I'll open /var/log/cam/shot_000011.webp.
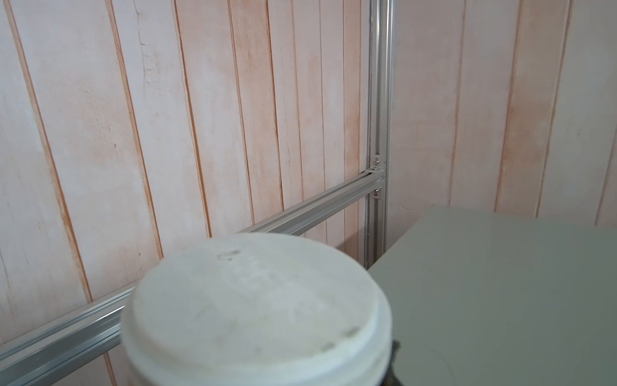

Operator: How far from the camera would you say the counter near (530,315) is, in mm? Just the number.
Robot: 259
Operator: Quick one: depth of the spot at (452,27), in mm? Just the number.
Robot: 557
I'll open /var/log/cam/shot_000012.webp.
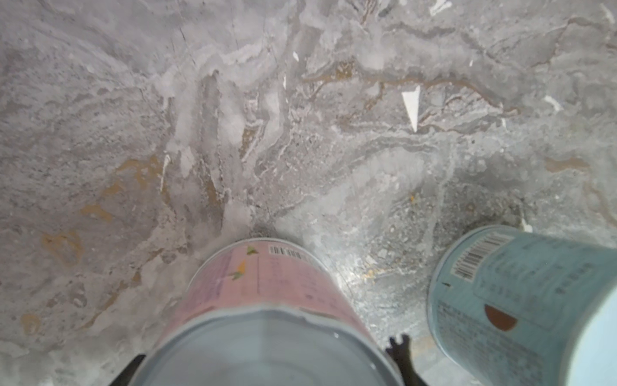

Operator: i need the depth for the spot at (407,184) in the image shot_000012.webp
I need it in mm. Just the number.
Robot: 155
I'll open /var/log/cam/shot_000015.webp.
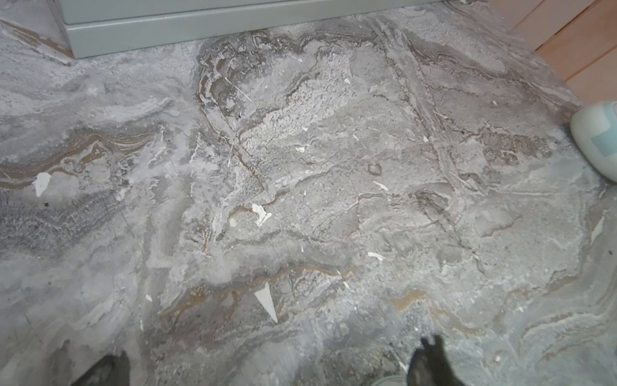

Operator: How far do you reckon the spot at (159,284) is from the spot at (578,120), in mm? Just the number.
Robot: 487
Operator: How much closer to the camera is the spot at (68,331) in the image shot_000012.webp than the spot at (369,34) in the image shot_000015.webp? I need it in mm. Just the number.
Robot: 214
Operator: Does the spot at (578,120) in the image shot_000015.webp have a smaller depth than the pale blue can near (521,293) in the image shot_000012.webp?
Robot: No.
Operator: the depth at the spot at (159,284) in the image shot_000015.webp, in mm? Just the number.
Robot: 137
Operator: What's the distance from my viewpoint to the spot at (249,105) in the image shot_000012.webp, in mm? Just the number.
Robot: 128
